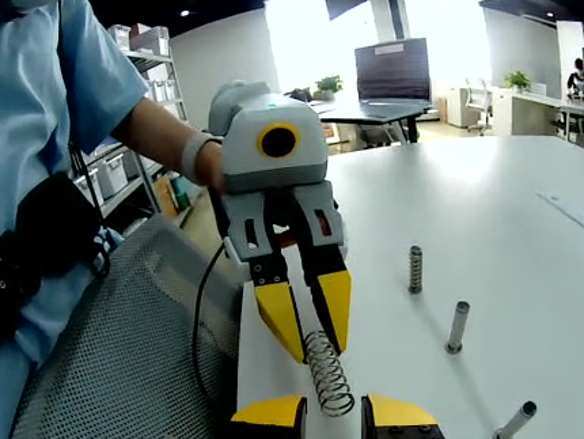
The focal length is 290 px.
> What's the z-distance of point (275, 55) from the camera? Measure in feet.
About 12 ft
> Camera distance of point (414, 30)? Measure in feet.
About 11 ft
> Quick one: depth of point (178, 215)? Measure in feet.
About 9 ft
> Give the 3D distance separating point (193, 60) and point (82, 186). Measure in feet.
About 11 ft
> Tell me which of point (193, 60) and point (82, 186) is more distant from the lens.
Point (193, 60)
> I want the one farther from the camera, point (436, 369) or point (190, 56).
Point (190, 56)
